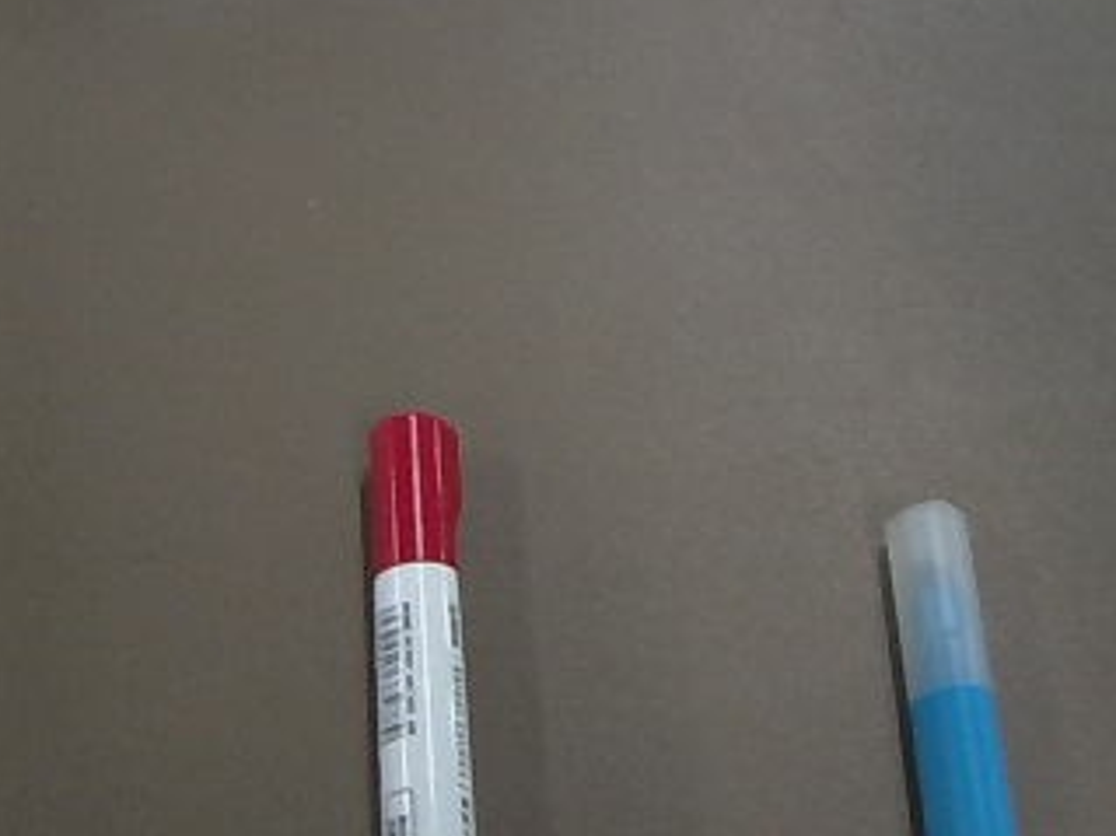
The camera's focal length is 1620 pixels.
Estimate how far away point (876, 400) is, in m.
0.33
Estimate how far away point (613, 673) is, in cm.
29.5
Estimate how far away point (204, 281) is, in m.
0.34
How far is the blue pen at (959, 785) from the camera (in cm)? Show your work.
Real size ≈ 1.5 cm
Edges: (920, 791), (1007, 779)
Apparent size = sqrt((1007 - 920)^2 + (791 - 779)^2) = 88 px
Distance from the camera = focal length * real size / apparent size = 1620 * 1.5 / 88 = 27.6 cm
